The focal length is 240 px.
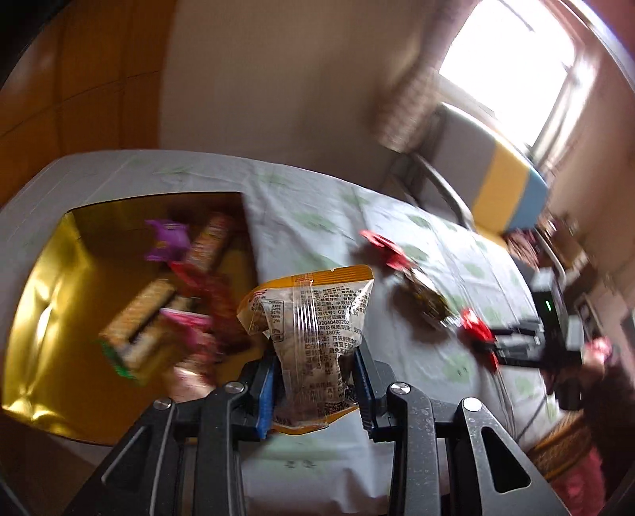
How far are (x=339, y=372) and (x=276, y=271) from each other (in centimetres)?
19.9

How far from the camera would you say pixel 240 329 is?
0.207m

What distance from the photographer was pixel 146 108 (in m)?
0.792

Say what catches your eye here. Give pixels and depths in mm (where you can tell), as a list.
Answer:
- gold-lined box (48, 278)
- purple packet (167, 238): 234 mm
- red packet (478, 332): 295 mm
- biscuit pack (139, 326): 174 mm
- clear-and-orange snack packet (314, 330)

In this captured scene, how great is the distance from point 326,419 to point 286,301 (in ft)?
0.195

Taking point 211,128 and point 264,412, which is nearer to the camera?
point 264,412

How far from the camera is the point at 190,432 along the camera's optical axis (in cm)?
6.1

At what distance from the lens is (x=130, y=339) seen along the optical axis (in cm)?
16.3

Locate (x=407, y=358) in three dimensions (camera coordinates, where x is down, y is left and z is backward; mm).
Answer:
(92, -105, -252)

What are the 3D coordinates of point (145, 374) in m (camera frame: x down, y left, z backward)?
(0.087, 0.152, -0.166)

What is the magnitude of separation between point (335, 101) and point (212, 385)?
1313 millimetres

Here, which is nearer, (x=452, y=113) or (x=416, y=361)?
(x=416, y=361)

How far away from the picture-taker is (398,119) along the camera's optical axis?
898mm

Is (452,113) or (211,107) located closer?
(452,113)

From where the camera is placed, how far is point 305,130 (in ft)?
3.743

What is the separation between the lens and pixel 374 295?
0.303 meters

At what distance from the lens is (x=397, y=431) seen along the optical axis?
64 mm

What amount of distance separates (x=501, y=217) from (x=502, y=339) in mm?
1321
